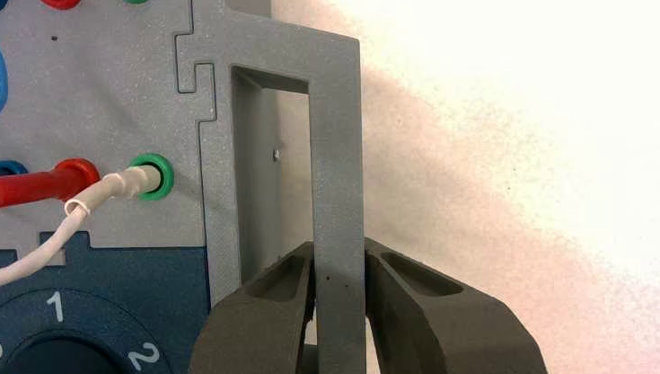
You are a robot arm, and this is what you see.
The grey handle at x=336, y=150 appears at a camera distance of 11 cm.
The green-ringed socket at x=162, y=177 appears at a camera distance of 12 cm.
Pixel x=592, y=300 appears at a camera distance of 21 cm.
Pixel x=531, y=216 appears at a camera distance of 20 cm.
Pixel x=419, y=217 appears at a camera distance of 20 cm.
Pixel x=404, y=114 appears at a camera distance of 20 cm.
